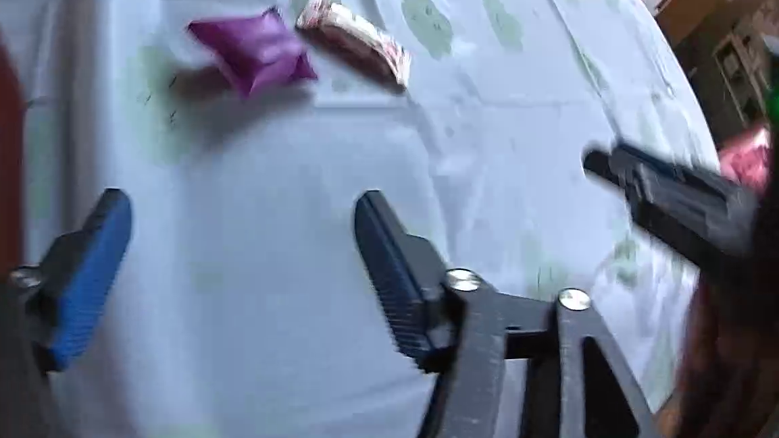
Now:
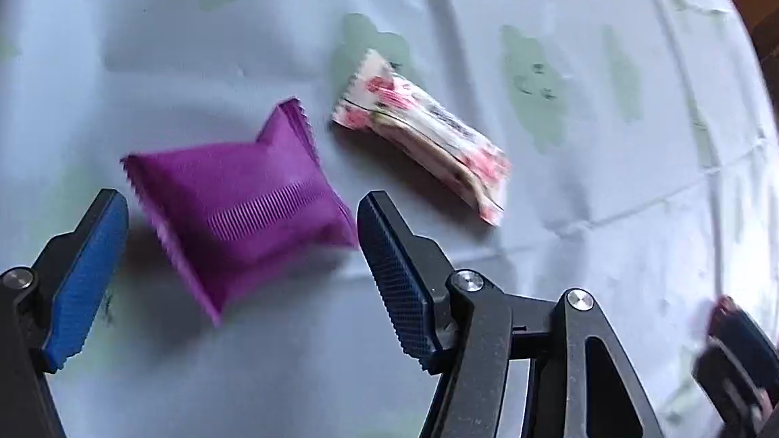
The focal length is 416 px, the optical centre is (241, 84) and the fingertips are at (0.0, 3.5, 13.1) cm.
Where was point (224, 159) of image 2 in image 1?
[245, 21]
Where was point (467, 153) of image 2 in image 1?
[379, 41]
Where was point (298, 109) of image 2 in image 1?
[277, 14]
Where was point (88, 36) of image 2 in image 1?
out of view
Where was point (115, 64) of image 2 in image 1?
out of view
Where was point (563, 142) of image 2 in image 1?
[450, 53]
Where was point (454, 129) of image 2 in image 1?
[370, 28]
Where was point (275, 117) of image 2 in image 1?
[267, 13]
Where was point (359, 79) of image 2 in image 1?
[310, 4]
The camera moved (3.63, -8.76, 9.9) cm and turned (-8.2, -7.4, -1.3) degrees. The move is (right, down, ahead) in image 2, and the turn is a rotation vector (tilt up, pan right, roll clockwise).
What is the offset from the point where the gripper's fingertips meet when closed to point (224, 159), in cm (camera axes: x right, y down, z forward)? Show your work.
Same point in image 1: (245, 21)
Lens distortion: small
Corrected for the turn = (245, 21) rotated by (8.2, 7.4, 1.3) degrees = (302, -42)
Shift in y = -42 - 159 = -201 px
Pixels from centre = -42 - 84 = -126 px
Depth = (focal length · move down - pixels from centre · move ahead) / shift = (416 · (-8.76) - (-126) · 9.9) / (-201) = (-3644.16 - (-1247.4)) / (-201) = -2396.76 / (-201) = 11.9 cm
Right of the camera = (x - centre x) · depth / focal length = (224 - 241) · 11.9 / 416 = -0.5 cm
Down from the camera = (y - centre y) · depth / focal length = (159 - 84) · 11.9 / 416 = 2.1 cm
Offset = (right, down, depth) - fingertips = (-0.5, 2.1, 11.9) - (0.0, 3.5, 13.1) = (-0.5, -1.4, -1.2) cm
If I closed now, would that point be between the fingertips? maybe
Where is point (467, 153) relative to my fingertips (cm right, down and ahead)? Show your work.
Same point in image 1: (379, 41)
Lens distortion: large, but it mostly cancels out here
Corrected for the turn = (379, 41) rotated by (8.2, 7.4, 1.3) degrees = (448, -21)
Shift in y = -21 - 153 = -174 px
Pixels from centre = -21 - 84 = -105 px
Depth = (focal length · move down - pixels from centre · move ahead) / shift = (416 · (-8.76) - (-105) · 9.9) / (-174) = (-3644.16 - (-1039.5)) / (-174) = -2604.66 / (-174) = 15.0 cm
Right of the camera ≈ 9.3 cm
Down from the camera ≈ 2.8 cm
Offset = (right, down, depth) - fingertips = (9.3, 2.8, 15.0) - (0.0, 3.5, 13.1) = (9.3, -0.7, 1.9) cm
If I closed now, would that point be between the fingertips? no
